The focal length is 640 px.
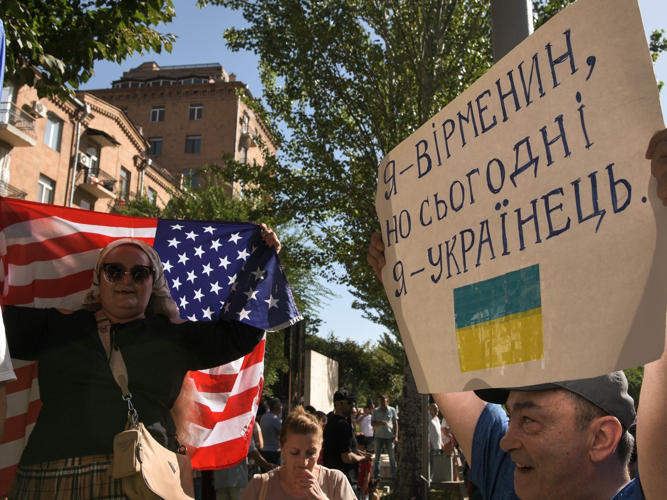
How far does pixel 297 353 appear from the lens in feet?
56.0

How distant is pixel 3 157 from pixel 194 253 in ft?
77.4

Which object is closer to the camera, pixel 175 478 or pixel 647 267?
pixel 647 267

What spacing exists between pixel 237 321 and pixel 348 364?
43.6 meters

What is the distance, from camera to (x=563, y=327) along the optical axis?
1427 millimetres

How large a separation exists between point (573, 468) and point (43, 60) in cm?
557

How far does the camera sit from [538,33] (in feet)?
5.36

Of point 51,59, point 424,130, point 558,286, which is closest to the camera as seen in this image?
point 558,286

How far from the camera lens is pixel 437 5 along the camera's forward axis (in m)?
11.2

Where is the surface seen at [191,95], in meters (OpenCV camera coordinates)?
(-9.74, -10.60, 43.93)

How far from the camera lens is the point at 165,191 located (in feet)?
120

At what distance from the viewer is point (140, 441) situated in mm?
2475

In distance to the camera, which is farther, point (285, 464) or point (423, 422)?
point (423, 422)

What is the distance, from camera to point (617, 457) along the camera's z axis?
165 cm

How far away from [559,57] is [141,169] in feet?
115

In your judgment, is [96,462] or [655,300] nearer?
[655,300]

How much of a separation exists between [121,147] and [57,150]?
15.8 feet

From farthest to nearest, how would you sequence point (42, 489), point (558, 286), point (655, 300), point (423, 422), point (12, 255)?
point (423, 422) > point (12, 255) > point (42, 489) > point (558, 286) > point (655, 300)

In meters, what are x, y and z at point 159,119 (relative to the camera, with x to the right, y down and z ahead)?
(-12.02, -9.01, 44.24)

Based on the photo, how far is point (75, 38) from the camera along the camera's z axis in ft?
21.0

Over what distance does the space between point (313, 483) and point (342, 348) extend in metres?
43.3

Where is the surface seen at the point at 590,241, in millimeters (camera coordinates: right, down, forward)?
(573, -19, 1409)

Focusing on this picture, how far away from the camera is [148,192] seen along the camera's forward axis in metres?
34.7
